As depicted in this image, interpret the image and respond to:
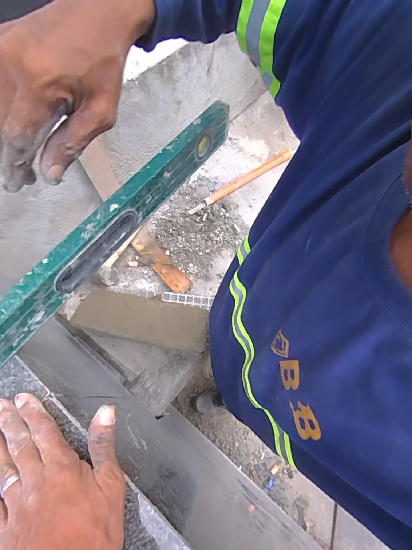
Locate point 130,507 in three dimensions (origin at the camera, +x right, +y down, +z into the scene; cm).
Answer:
(-7.0, 21.4, 26.0)

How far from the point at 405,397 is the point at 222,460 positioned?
4.334 feet

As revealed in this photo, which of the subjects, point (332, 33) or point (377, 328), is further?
point (332, 33)

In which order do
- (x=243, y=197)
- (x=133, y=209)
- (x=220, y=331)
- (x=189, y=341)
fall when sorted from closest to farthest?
1. (x=133, y=209)
2. (x=220, y=331)
3. (x=189, y=341)
4. (x=243, y=197)

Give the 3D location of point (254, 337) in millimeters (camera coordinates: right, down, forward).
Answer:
(57, 73, 331)

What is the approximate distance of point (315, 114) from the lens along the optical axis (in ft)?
0.818

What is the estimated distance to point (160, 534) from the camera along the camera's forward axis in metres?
0.251

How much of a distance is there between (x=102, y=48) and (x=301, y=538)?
160.7cm

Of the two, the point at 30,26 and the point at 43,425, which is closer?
the point at 30,26

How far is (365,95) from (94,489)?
37.1 cm

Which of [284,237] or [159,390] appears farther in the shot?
[159,390]

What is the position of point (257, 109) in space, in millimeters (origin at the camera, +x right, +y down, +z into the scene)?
(213, -688, 1176)

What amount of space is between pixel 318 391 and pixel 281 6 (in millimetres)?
342

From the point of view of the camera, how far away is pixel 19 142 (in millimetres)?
189

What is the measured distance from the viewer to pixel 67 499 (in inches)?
8.92

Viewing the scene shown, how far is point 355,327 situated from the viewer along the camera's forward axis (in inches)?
7.39

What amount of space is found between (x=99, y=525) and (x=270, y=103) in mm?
1398

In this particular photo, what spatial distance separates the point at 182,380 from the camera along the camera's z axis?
2.374ft

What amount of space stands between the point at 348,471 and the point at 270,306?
0.144 meters

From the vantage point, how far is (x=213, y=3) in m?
0.284

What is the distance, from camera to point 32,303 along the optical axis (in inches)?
11.67

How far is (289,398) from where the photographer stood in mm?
262

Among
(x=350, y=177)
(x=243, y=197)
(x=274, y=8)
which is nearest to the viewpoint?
(x=350, y=177)
